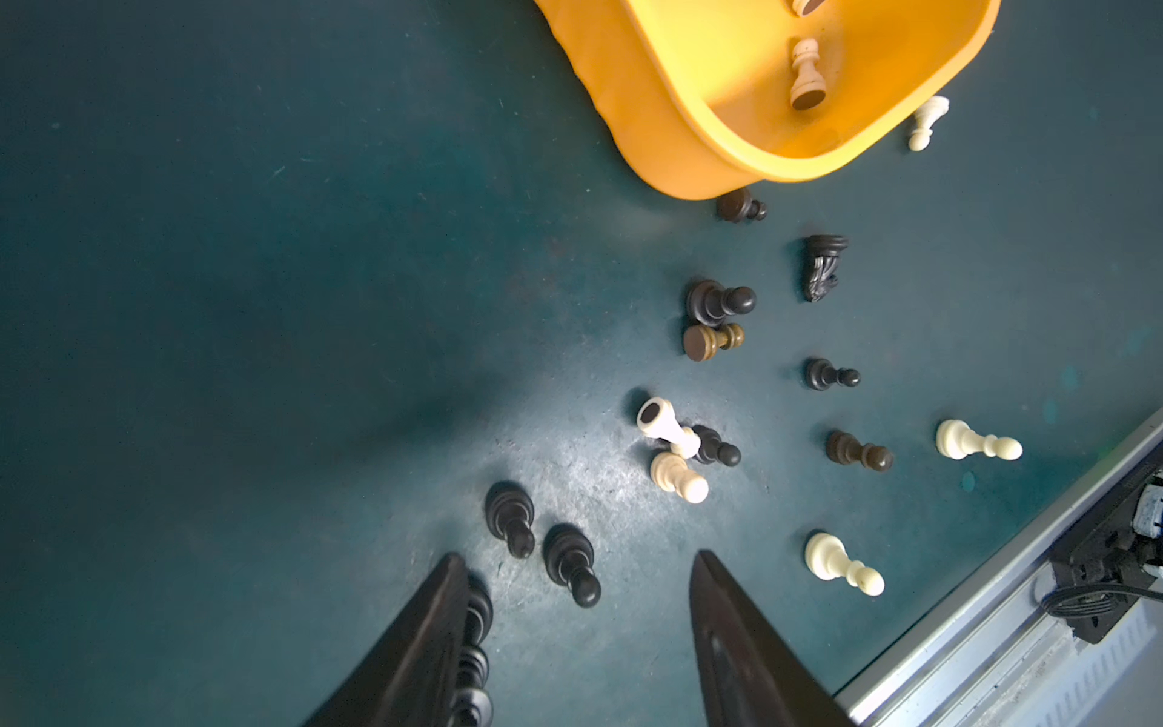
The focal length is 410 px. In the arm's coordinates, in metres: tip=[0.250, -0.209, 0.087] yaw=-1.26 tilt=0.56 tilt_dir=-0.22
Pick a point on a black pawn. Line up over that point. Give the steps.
Black pawn: pixel (506, 503)
Spot straight below the gripper: (523, 489)
Error right in the image ≈ -0.008 m
Error up in the image ≈ -0.004 m
Image right, in the arm's axes = (cos(yaw), sin(yaw)) = (cos(-1.26), sin(-1.26)) = (0.306, -0.952)
Image up, in the arm's axes = (-sin(yaw), cos(yaw)) = (0.952, 0.306)
Move = error right × image right + error up × image up = -0.008 × (0.306, -0.952) + (-0.004) × (0.952, 0.306) = (-0.006, 0.006) m
New position = tip + move = (0.250, -0.209) + (-0.006, 0.006) = (0.244, -0.203) m
Length of the move = √((-0.006)² + 0.006²) = 0.008 m
Lined up before moving (within 0.02 m)? 0.008 < 0.02, so yes
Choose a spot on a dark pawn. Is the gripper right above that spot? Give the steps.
Dark pawn: pixel (567, 546)
Spot straight below the gripper: (523, 489)
Error right in the image ≈ 0.018 m
Error up in the image ≈ -0.023 m
Image right, in the arm's axes = (cos(yaw), sin(yaw)) = (cos(-1.26), sin(-1.26)) = (0.306, -0.952)
Image up, in the arm's axes = (-sin(yaw), cos(yaw)) = (0.952, 0.306)
Move = error right × image right + error up × image up = 0.018 × (0.306, -0.952) + (-0.023) × (0.952, 0.306) = (-0.016, -0.024) m
New position = tip + move = (0.250, -0.209) + (-0.016, -0.024) = (0.234, -0.233) m
Length of the move = √((-0.016)² + (-0.024)²) = 0.029 m
Lined up (within 0.02 m)? 0.029 ≥ 0.02, so no
